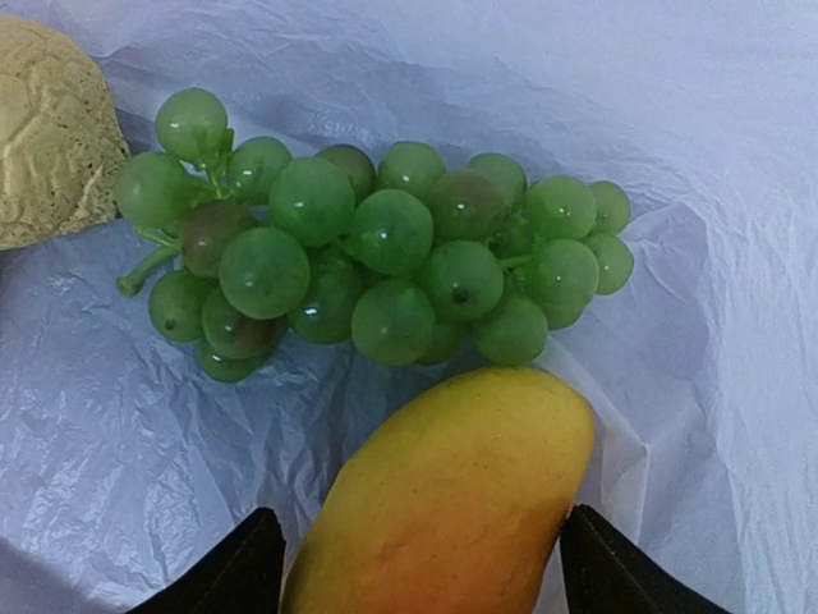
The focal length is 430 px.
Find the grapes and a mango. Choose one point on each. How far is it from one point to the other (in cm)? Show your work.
Grapes: at (385, 255), depth ≈ 8.9 cm
Mango: at (449, 475), depth ≈ 8.3 cm
Gap in the image plane ≈ 4.6 cm
Depth gap = 8.9 − 8.3 = 0.6 cm
Total distance = √(gap in the image plane² + depth gap²) = √(4.6² + 0.6²) = 4.6 cm
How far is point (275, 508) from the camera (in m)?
0.113
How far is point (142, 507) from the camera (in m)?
0.103
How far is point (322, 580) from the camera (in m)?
0.072
